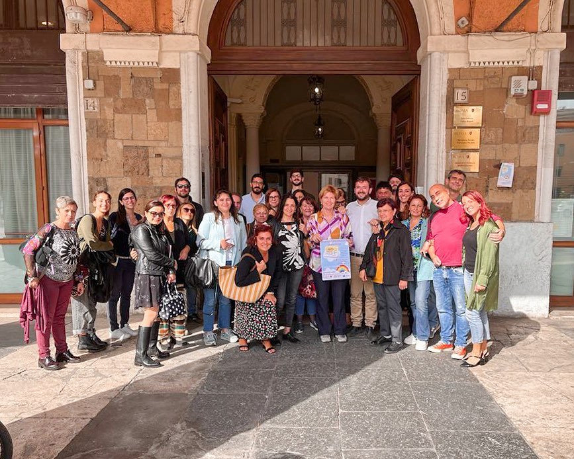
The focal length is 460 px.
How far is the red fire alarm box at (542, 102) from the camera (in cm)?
548.0
